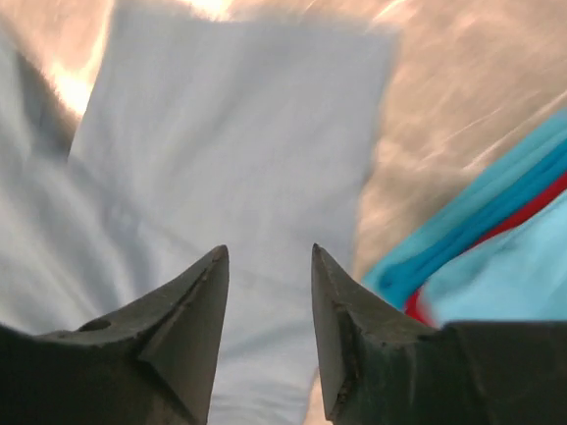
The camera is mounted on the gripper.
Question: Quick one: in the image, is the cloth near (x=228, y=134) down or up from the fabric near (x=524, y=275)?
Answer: up

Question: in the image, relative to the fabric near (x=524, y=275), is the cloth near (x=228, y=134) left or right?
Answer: left

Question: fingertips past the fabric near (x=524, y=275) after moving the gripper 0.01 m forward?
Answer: no

